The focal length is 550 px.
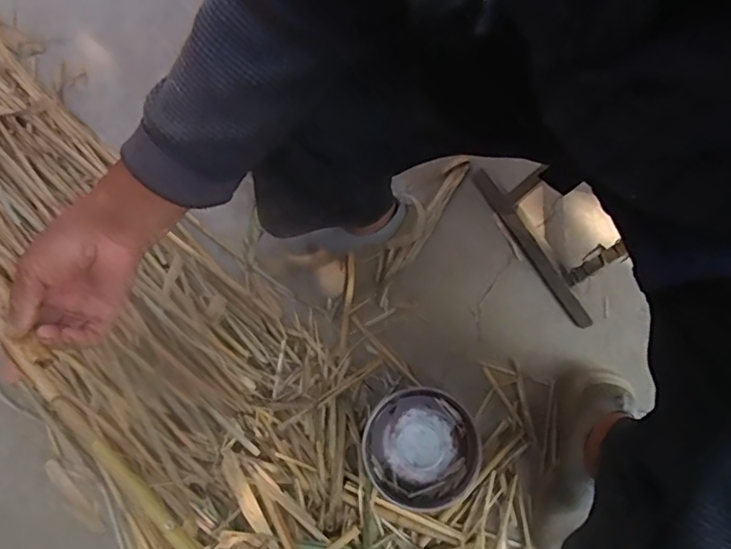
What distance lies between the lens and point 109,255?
1.405ft

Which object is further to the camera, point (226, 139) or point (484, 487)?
point (484, 487)

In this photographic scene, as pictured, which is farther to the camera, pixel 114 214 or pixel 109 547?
pixel 109 547

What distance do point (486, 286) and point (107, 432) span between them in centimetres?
61.2

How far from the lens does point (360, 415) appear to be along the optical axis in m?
0.84

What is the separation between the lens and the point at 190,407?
2.412 ft

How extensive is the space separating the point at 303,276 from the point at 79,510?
1.549ft

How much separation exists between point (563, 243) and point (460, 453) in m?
0.36

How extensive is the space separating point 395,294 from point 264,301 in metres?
0.21

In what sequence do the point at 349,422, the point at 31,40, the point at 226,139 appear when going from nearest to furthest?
the point at 226,139, the point at 349,422, the point at 31,40

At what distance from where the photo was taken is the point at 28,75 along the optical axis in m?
0.96

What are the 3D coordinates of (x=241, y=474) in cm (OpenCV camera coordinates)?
(-16.9, 27.2, 74.6)

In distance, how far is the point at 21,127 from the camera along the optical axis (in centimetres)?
92.0

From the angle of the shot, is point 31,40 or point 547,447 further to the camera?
point 31,40

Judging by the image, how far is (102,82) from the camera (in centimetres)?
101.2

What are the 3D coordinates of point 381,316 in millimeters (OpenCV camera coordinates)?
(25, 66, 865)

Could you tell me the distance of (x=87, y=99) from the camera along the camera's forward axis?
986 millimetres

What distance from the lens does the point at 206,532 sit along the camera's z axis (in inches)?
29.34

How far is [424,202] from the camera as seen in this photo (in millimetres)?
895

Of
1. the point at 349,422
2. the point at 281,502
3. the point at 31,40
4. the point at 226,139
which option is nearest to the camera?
the point at 226,139

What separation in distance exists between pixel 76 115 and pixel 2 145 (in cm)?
13.3

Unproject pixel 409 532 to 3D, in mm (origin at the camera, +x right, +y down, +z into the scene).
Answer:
(63, 364, 774)

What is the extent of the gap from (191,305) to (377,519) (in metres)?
0.40
